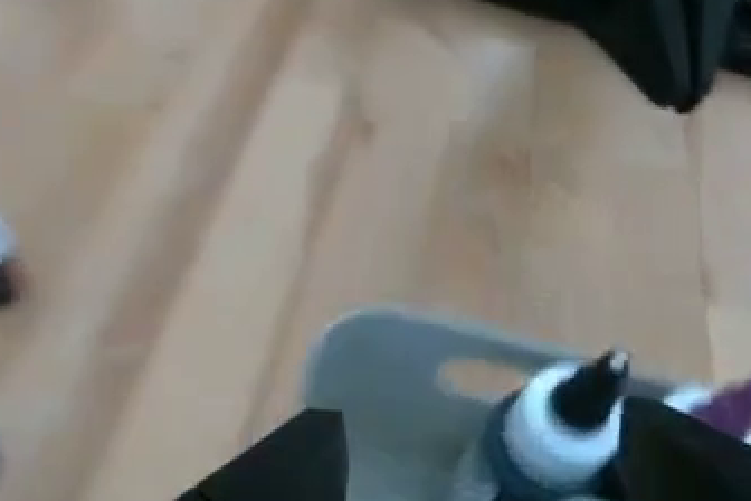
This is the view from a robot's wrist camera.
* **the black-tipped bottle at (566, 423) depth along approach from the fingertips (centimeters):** 5.9
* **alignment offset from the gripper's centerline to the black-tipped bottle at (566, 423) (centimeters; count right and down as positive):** [2.5, 3.5]
